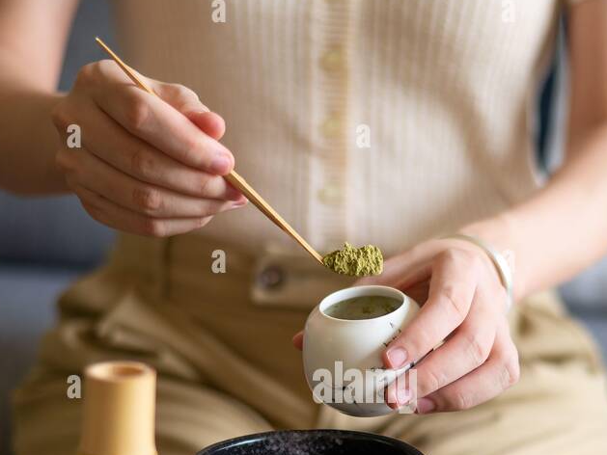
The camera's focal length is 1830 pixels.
Depth-wise, which is further back, the beige trousers or the bamboo scoop?
Answer:
the beige trousers
I want to know how far the beige trousers @ <268, 390> is from the bamboo scoop @ <231, 174>.
Answer:
about 28 cm
Does the gap between the lens and the spot at <335, 157> exceed 66 cm? Answer yes or no.
Answer:
yes
Find the depth of the spot at <320, 104>.
Answer:
about 121 cm
Work out how far the spot at <249, 24> is from the camera's viewpoint.
Answer:
about 119 cm
